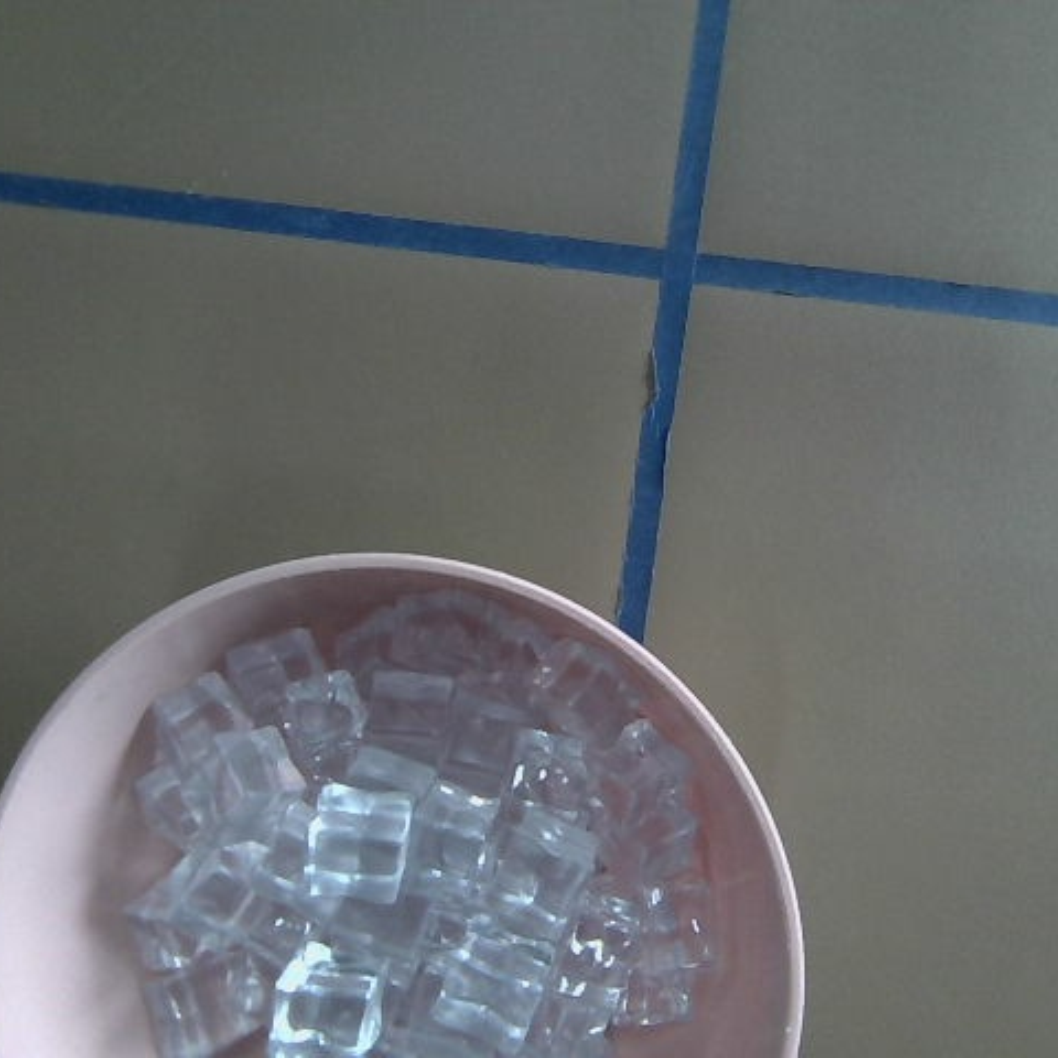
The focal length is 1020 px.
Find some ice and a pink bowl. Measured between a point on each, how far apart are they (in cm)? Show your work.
Ice: at (362, 825), depth ≈ 26.0 cm
Pink bowl: at (67, 849), depth ≈ 27.1 cm
Gap in the image plane ≈ 8.2 cm
Depth gap = 27.1 - 26.0 = 1.1 cm
Distance = √(gap in the image plane² + depth gap²) = √(8.2² + 1.1²) = 8.3 cm
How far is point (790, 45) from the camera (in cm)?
32.9
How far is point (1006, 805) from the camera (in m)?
0.334
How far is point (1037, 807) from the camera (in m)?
0.334
